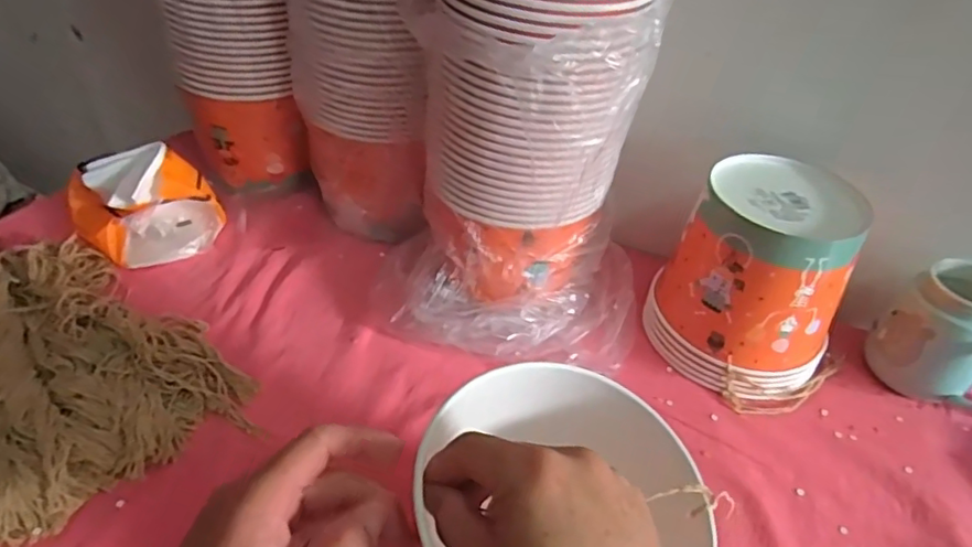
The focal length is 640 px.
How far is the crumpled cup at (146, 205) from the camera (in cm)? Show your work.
Opposite edges: (74, 228), (212, 188)
Real span ≈ 14.8 cm
Span in pixels = sqrt((212 - 74)^2 + (228 - 188)^2) = 144 px
Depth = focal length * real span / span in pixels = 640 * 14.8 / 144 = 65.8 cm
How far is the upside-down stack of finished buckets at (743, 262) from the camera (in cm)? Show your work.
Opposite edges: (795, 159), (712, 390)
Real span ≈ 22.0 cm
Span in pixels = sqrt((795 - 712)^2 + (390 - 159)^2) = 245 px
Depth = focal length * real span / span in pixels = 640 * 22.0 / 245 = 57.5 cm
